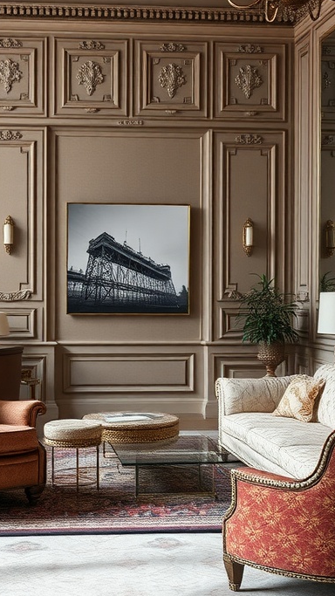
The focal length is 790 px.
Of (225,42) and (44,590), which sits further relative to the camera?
(225,42)

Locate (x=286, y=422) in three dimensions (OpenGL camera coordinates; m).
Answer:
(0.67, -0.70, -4.45)

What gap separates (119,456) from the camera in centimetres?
411

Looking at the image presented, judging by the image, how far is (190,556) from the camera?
3329 millimetres

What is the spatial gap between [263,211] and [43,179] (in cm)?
192

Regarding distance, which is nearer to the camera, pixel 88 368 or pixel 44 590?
pixel 44 590

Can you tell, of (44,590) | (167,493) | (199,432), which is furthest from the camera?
(199,432)

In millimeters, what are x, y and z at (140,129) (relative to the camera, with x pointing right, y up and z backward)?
(-236, 1441, -6762)

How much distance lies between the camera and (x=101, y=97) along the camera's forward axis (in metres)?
6.72

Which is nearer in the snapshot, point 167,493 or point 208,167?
point 167,493

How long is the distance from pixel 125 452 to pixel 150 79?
369 centimetres

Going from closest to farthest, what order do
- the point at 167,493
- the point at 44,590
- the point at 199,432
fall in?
1. the point at 44,590
2. the point at 167,493
3. the point at 199,432

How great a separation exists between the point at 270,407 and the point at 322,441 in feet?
3.71

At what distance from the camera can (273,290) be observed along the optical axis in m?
6.78

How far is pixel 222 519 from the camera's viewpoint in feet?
12.8

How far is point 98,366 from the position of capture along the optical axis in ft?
22.1

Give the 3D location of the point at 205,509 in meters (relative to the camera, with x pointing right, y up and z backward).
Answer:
(0.20, -1.10, -4.09)

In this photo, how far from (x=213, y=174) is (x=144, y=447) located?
3.14 metres

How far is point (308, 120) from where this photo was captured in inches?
257

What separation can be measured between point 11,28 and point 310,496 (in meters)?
5.22

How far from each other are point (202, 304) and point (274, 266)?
70cm

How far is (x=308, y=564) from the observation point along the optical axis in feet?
8.88

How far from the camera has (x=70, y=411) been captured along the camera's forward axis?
6.68 meters
